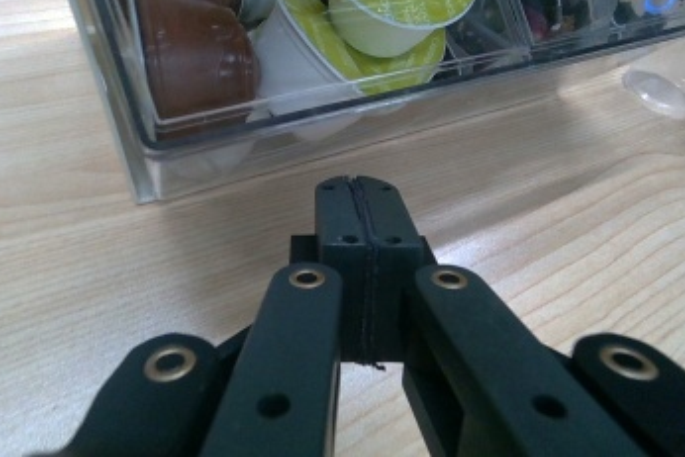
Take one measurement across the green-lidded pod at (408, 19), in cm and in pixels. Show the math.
Actual size ≈ 4.1 cm
Edges: (331, 19), (458, 19)
Apparent size = 458 - 331 = 127 px
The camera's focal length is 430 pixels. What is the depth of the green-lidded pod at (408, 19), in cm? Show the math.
Distance from the camera = focal length × actual size / apparent size = 430 × 4.1 / 127 = 13.9 cm
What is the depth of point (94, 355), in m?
0.144
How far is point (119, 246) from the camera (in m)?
0.167
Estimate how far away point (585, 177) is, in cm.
23.3
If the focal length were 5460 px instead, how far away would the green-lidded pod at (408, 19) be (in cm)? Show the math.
Distance from the camera = focal length × actual size / apparent size = 5460 × 4.1 / 127 = 176.3 cm
